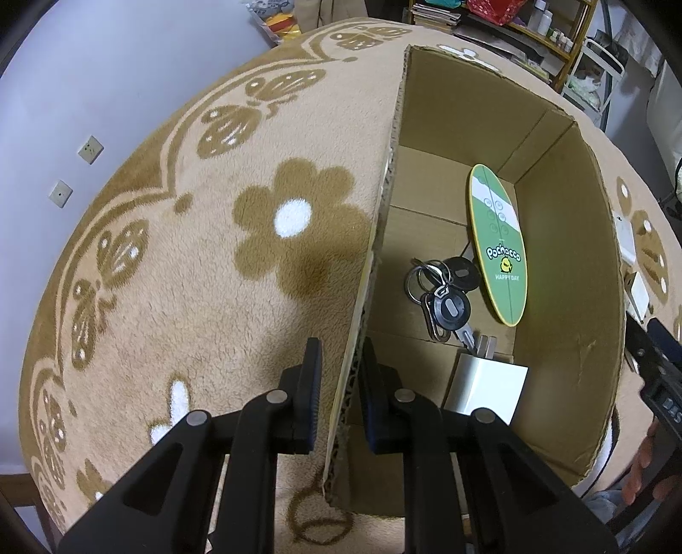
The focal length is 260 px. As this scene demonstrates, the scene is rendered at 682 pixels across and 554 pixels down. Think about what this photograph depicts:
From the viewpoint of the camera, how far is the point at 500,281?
6.88 inches

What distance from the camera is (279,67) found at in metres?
0.29

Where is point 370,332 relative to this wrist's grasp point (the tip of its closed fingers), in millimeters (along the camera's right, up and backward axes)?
(23, -3, -50)

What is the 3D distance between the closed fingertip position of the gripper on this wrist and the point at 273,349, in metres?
0.07

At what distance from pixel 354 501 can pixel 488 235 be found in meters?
0.23

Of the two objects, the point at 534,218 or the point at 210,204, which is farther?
the point at 210,204

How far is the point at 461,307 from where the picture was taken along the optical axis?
174 millimetres

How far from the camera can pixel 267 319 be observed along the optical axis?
18.4 centimetres

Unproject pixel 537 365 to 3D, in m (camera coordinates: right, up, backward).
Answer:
(0.145, -0.063, -0.143)

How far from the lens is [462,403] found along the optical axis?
145 millimetres

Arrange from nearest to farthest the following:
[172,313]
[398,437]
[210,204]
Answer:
[398,437] → [172,313] → [210,204]

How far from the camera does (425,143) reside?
20.5 centimetres

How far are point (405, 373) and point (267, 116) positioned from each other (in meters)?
0.29

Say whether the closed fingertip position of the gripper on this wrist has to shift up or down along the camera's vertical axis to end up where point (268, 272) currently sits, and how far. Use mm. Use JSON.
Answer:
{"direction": "up", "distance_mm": 40}

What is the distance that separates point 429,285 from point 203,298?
0.570 feet

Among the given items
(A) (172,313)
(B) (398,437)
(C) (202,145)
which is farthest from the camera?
(C) (202,145)

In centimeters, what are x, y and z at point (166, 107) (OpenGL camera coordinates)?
(-28.1, 28.1, -29.4)

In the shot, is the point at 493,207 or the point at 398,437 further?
the point at 493,207

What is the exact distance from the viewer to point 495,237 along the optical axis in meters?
0.18

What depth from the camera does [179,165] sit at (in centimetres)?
24.4

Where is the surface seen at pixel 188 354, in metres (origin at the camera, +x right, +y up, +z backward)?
(-0.117, -0.059, -0.177)

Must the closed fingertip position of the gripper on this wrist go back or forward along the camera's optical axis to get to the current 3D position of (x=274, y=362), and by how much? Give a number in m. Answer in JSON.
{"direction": "forward", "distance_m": 0.045}

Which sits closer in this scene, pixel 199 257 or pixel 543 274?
pixel 543 274

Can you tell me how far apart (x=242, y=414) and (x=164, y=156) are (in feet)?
1.08

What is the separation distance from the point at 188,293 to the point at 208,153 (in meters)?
0.16

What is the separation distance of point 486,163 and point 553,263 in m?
0.11

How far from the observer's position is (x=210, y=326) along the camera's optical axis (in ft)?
0.60
